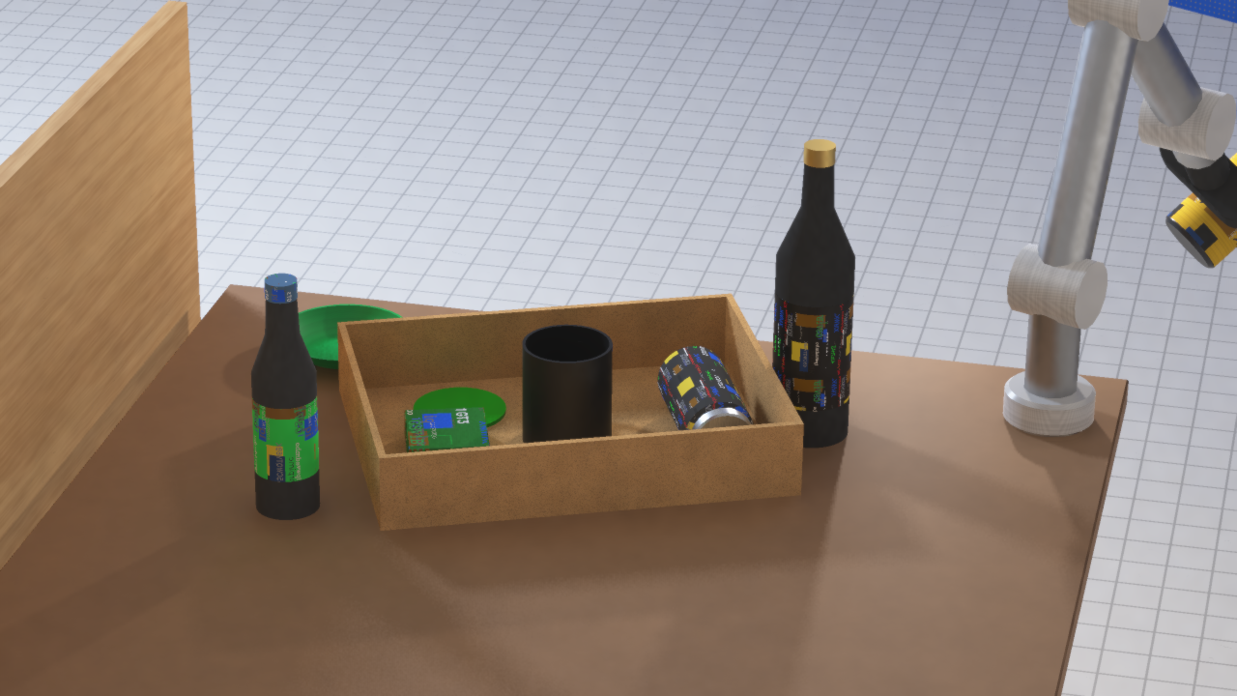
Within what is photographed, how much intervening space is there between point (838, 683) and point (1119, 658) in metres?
1.356

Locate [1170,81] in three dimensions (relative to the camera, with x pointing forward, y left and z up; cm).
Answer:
(344.0, -53.7, 25.9)

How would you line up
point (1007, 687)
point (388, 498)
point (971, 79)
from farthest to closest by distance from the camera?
point (971, 79), point (388, 498), point (1007, 687)

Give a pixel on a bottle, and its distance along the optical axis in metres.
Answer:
[816,305], 3.367 metres

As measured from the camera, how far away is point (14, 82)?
602.9 centimetres

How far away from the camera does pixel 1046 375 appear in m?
3.449

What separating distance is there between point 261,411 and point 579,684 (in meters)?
0.434

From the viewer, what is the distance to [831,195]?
335.0cm

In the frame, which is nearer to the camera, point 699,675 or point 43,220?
point 699,675

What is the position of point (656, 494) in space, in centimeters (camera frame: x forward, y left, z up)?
(331.2, -3.6, -13.7)

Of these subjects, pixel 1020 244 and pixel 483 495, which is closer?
pixel 483 495

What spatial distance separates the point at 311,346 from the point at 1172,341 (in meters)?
1.889

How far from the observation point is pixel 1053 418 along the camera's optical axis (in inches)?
135.67

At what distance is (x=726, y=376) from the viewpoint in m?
3.431

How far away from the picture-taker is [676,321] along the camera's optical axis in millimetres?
3570

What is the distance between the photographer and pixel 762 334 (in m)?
5.145

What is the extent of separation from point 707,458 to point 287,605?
0.430m

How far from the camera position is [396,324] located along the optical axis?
3.510 meters
